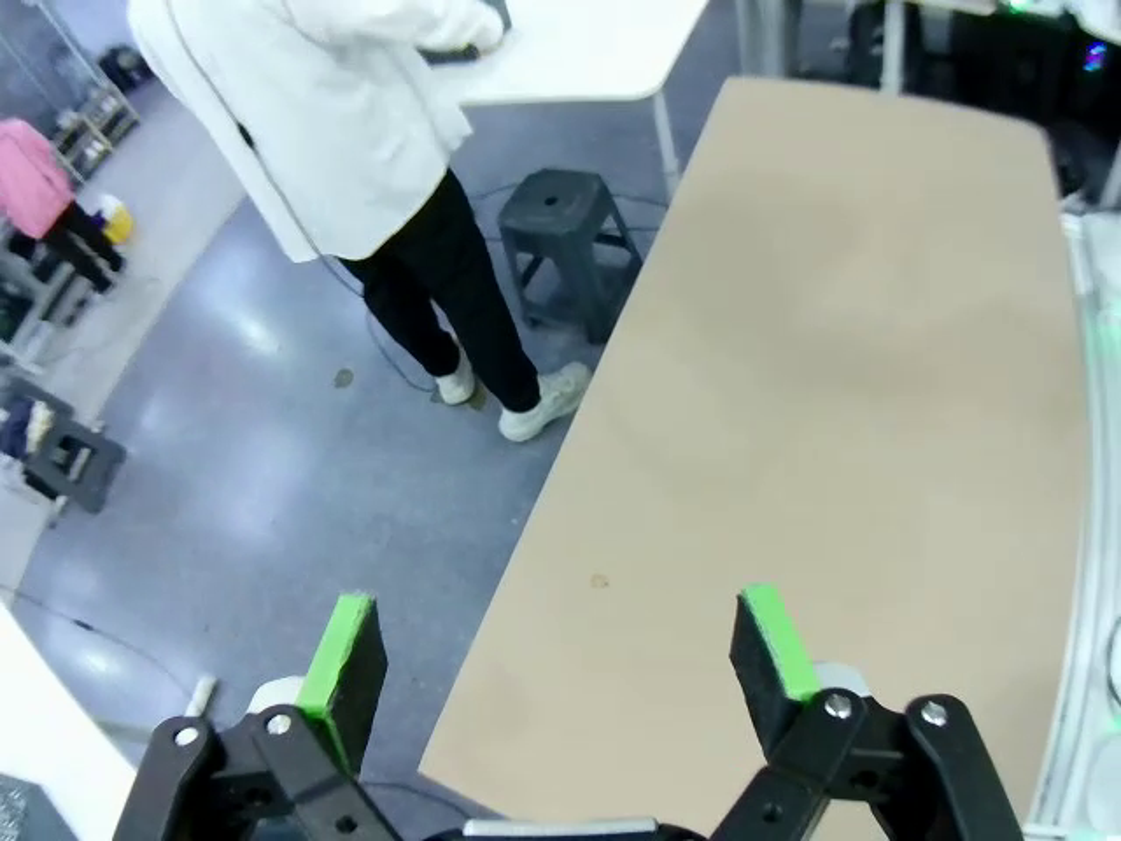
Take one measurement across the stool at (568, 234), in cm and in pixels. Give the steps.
Actual size ≈ 52.5 cm
Edge pixels: (556, 171), (590, 341)
Apparent size = √((590 − 556)² + (341 − 171)²) = 173 px
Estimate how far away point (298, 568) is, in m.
1.829
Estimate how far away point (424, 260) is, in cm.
123.9
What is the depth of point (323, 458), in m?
2.009
